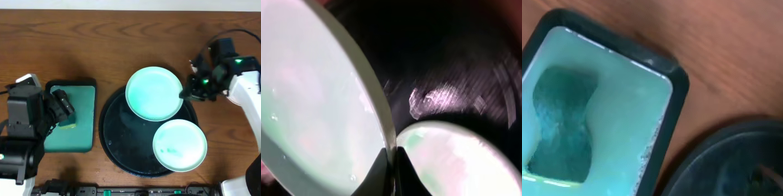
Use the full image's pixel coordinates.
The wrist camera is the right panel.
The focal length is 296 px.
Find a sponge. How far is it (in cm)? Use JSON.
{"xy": [560, 124], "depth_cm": 31.3}
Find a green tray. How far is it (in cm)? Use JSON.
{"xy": [677, 88], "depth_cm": 37.9}
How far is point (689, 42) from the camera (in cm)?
41.4
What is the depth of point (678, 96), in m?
0.38
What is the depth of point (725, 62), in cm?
42.0
